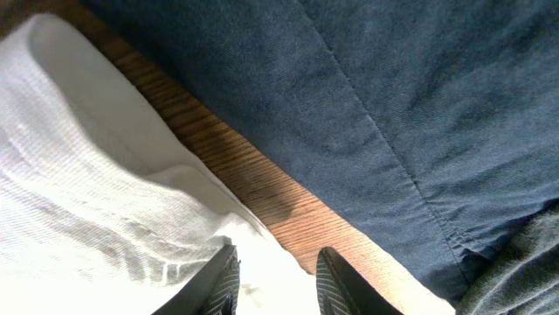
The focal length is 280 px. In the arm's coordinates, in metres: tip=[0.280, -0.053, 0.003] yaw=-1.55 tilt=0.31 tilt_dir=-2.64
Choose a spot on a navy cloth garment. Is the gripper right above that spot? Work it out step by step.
Navy cloth garment: at (390, 94)
Where the gripper would land: (271, 228)
Gap right in the image ≈ 0.025 m
Gap up in the image ≈ 0.057 m
Image right, in the arm's axes = (cos(yaw), sin(yaw)) = (cos(-1.55), sin(-1.55)) = (0.021, -1.000)
Image up, in the arm's axes = (-sin(yaw), cos(yaw)) = (1.000, 0.021)
Move = gap right × image right + gap up × image up = 0.025 × (0.021, -1.000) + 0.057 × (1.000, 0.021) = (0.058, -0.024) m
New position = tip + move = (0.280, -0.053) + (0.058, -0.024) = (0.338, -0.077) m
Length of the move = √(0.058² + (-0.024)²) = 0.063 m
Lined up (within 0.02 m)? 0.063 ≥ 0.02, so no
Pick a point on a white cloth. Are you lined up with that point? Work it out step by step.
White cloth: at (120, 214)
Where the gripper would land: (271, 228)
Gap right in the image ≈ -0.044 m
Gap up in the image ≈ 0.024 m
Image right, in the arm's axes = (cos(yaw), sin(yaw)) = (cos(-1.55), sin(-1.55)) = (0.021, -1.000)
Image up, in the arm's axes = (-sin(yaw), cos(yaw)) = (1.000, 0.021)
Move = gap right × image right + gap up × image up = -0.044 × (0.021, -1.000) + 0.024 × (1.000, 0.021) = (0.023, 0.045) m
New position = tip + move = (0.280, -0.053) + (0.023, 0.045) = (0.303, -0.008) m
Length of the move = √(0.023² + 0.045²) = 0.051 m
Lined up (within 0.02 m)? 0.051 ≥ 0.02, so no
